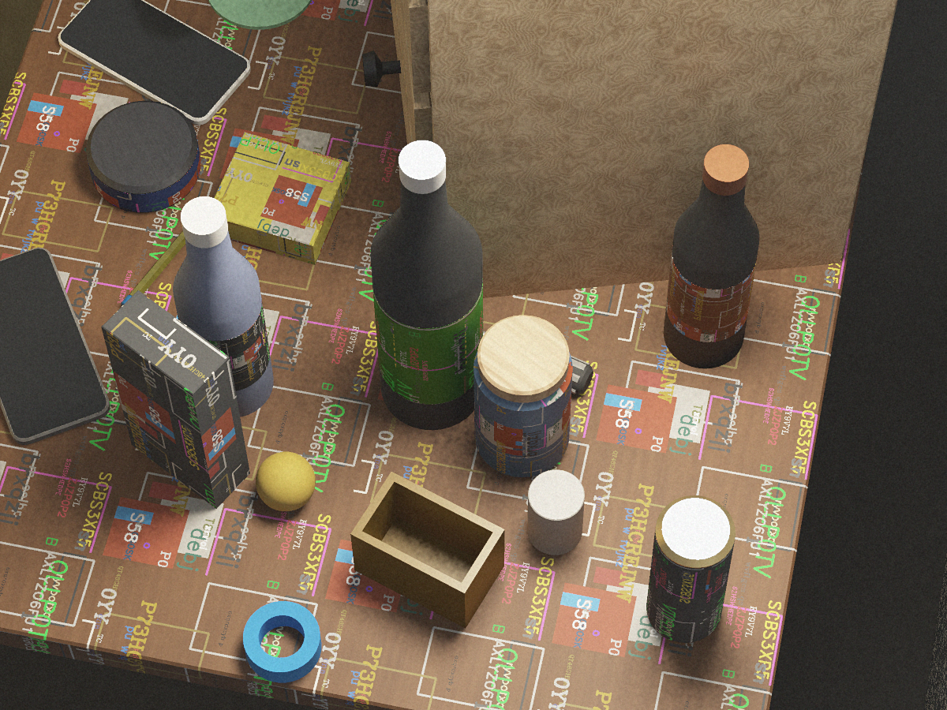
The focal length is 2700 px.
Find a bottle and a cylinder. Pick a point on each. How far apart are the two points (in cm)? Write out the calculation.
Bottle: at (224, 300), depth ≈ 184.9 cm
Cylinder: at (555, 512), depth ≈ 187.8 cm
Difference across the image ≈ 27.0 cm
Depth difference = 187.8 - 184.9 = 2.9 cm
Distance = √(difference across the image² + depth difference²) = √(27.0² + 2.9²) = 27.2 cm
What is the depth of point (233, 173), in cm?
205.1
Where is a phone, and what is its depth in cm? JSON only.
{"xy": [43, 353], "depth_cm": 200.0}
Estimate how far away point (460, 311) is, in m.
1.839
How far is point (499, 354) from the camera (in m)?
1.859
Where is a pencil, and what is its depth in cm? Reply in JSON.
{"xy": [159, 266], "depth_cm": 203.6}
